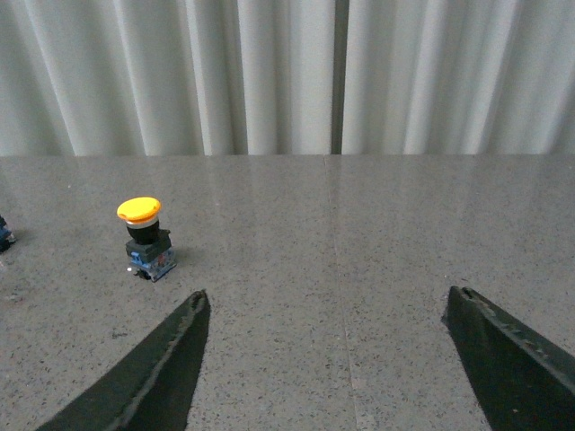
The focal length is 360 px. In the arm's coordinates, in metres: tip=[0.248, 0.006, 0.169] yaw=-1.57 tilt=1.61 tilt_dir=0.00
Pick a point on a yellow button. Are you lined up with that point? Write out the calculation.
Yellow button: pixel (138, 210)
Where the gripper would land if lowered straight down: below the picture
Offset right in the picture ≈ -0.145 m
Offset up in the picture ≈ 0.209 m
Picture right, in the arm's axes = (cos(yaw), sin(yaw)) = (cos(-1.57), sin(-1.57)) = (0.001, -1.000)
Picture up, in the arm's axes = (-sin(yaw), cos(yaw)) = (1.000, 0.001)
Move = offset right * picture right + offset up * picture up = -0.145 * (0.001, -1.000) + 0.209 * (1.000, 0.001) = (0.209, 0.145) m
Target = tip + move = (0.248, 0.006) + (0.209, 0.145) = (0.457, 0.151) m
Distance to move = sqrt(0.209^2 + 0.145^2) = 0.254 m
Lined up (within 0.02 m)? 0.254 >= 0.02, so no
